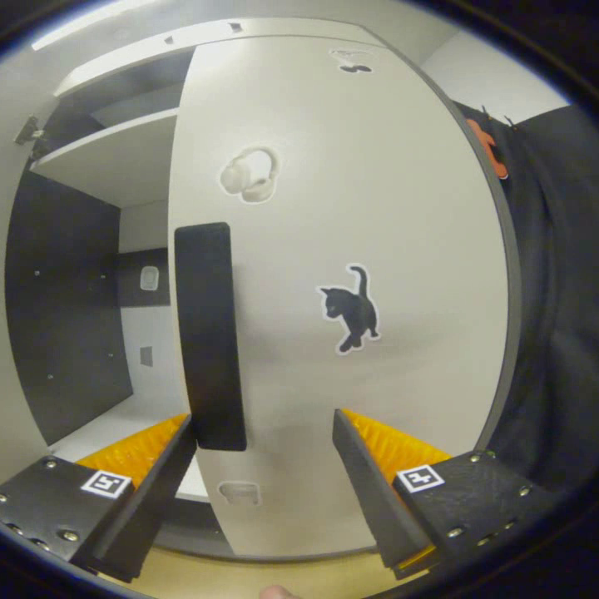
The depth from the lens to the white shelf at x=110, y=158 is 11 inches.
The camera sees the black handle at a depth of 5 inches.
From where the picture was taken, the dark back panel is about 13 inches away.
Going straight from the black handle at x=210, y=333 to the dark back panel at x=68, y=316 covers 13 inches.
